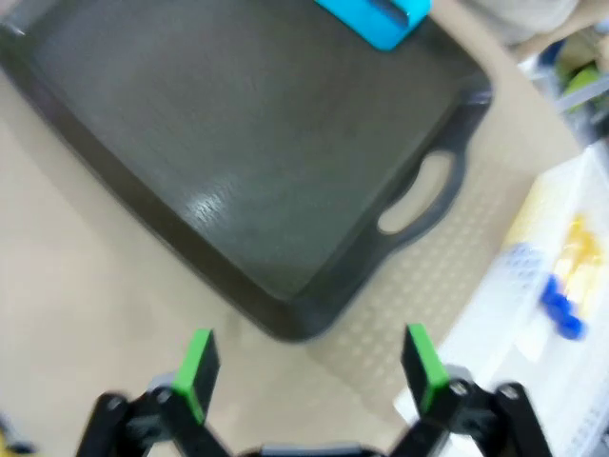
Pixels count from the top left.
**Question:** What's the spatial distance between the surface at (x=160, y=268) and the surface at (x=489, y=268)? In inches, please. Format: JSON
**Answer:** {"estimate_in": 10.2}

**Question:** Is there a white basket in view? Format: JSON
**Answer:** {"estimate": true}

